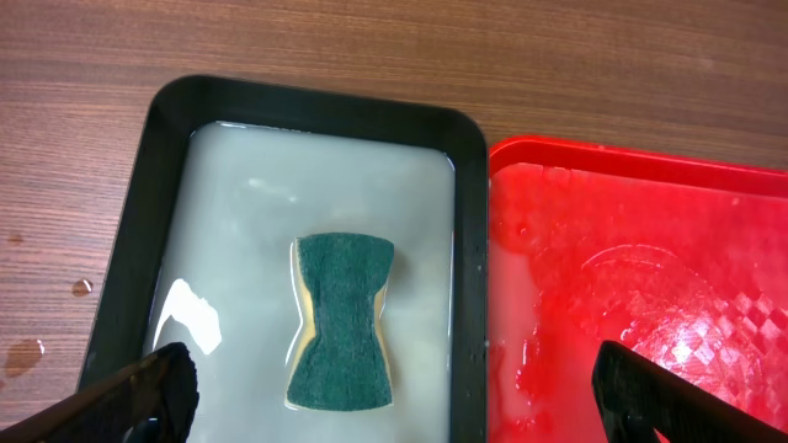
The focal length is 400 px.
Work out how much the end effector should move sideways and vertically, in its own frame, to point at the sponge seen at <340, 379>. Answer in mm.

left 26 millimetres; down 84 millimetres

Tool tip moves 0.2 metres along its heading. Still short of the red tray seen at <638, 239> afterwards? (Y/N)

N

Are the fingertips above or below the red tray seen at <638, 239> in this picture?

below

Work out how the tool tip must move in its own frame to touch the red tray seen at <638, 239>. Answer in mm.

right 169 millimetres; down 59 millimetres; forward 172 millimetres

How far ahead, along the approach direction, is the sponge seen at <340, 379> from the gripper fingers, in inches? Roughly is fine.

3 inches

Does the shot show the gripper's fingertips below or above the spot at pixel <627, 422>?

above

